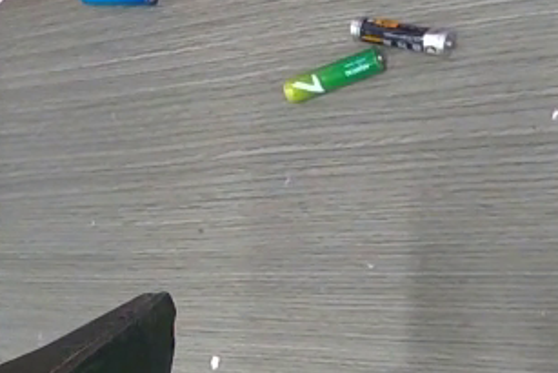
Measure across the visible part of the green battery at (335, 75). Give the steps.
Real span: about 4.4 cm
Edge pixels: (284, 95), (383, 58)
Apparent span = sqrt((383 - 284)^2 + (95 - 58)^2) = 106 px
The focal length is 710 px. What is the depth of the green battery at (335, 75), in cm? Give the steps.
Depth = focal length * real span / apparent span = 710 * 4.4 / 106 = 29.5 cm
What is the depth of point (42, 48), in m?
0.365
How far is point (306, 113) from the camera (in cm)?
30.2
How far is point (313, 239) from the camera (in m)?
0.293
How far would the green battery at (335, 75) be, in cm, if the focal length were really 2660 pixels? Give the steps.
Depth = focal length * real span / apparent span = 2660 * 4.4 / 106 = 110.4 cm
